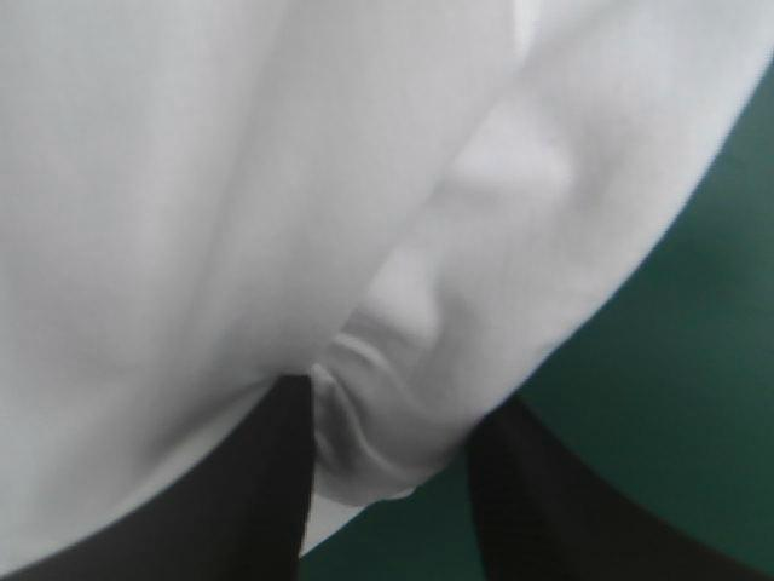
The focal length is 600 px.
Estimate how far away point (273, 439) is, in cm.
9.1
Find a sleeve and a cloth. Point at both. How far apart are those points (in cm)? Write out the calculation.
Sleeve: pixel (619, 105), depth ≈ 10.2 cm
Cloth: pixel (382, 199), depth ≈ 10.8 cm
Difference in the image plane ≈ 4.3 cm
Depth difference = 10.8 - 10.2 = 0.6 cm
Straight-line distance = √(difference in the image plane² + depth difference²) = √(4.3² + 0.6²) = 4.3 cm
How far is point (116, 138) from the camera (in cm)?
10.2
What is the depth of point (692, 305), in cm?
10.5
